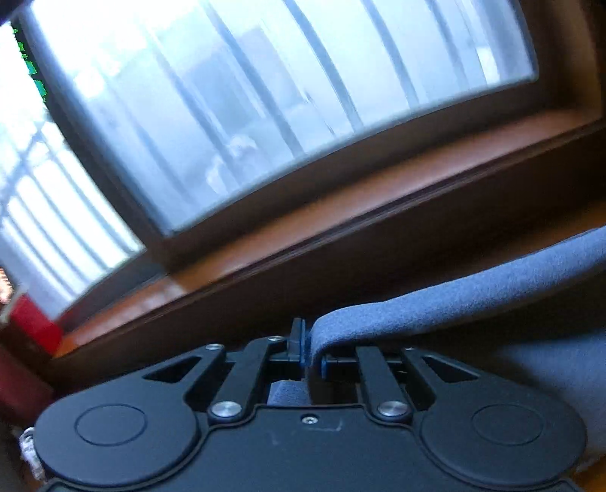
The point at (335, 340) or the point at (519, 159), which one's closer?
point at (335, 340)
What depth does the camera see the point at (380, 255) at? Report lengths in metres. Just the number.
0.321
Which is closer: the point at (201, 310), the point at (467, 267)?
point at (467, 267)
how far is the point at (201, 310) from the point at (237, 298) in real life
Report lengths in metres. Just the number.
0.060
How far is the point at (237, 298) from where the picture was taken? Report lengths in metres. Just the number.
0.355
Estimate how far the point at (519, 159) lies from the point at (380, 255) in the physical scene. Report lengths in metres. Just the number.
0.211
